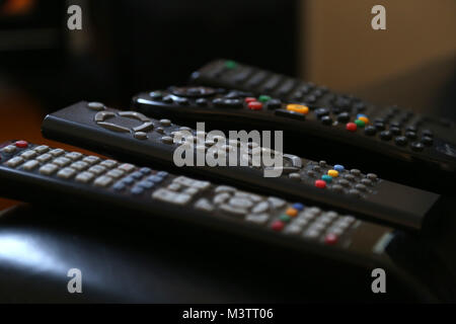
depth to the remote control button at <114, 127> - 482 mm
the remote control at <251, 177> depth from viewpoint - 444 mm
